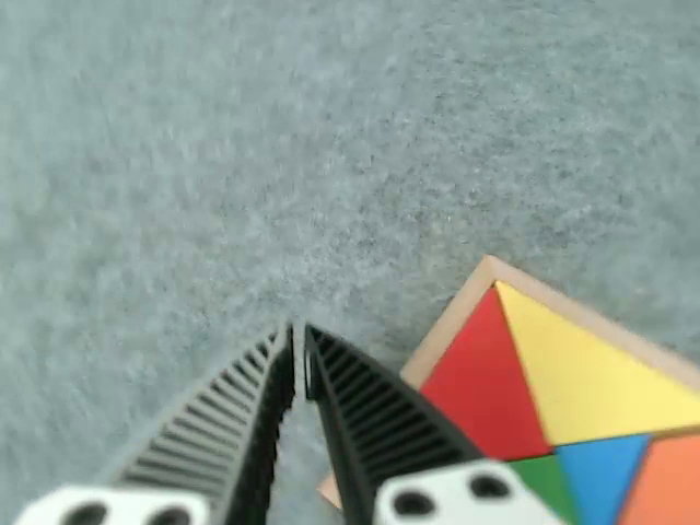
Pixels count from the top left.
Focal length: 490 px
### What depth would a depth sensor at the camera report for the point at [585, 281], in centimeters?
22.1 cm

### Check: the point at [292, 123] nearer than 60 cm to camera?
yes

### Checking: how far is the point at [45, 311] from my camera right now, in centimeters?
22.6 cm

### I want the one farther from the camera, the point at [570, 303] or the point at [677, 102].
the point at [677, 102]

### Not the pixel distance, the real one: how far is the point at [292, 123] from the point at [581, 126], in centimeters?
15.8 cm

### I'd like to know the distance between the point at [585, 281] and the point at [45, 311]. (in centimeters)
24.5 cm

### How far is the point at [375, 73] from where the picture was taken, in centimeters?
29.6 cm

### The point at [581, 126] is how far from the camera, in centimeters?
26.9 cm

